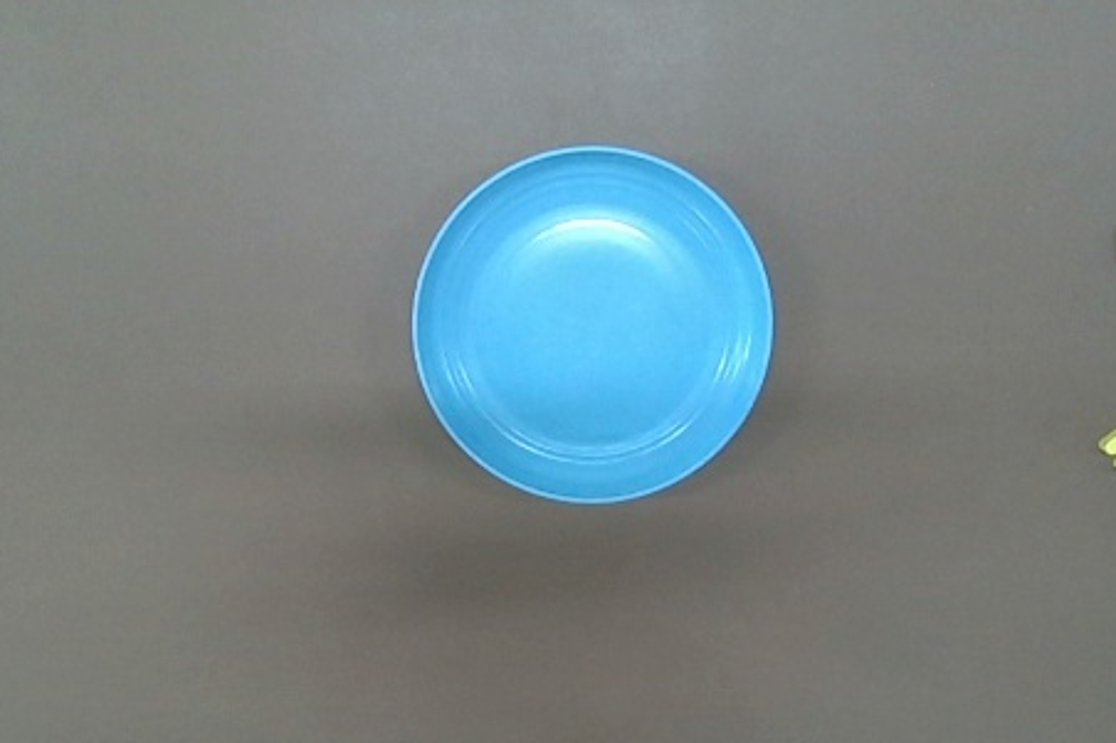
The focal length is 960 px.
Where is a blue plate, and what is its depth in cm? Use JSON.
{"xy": [596, 307], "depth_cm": 54.2}
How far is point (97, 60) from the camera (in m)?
0.528
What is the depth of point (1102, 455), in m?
0.553
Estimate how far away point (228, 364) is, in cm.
56.4
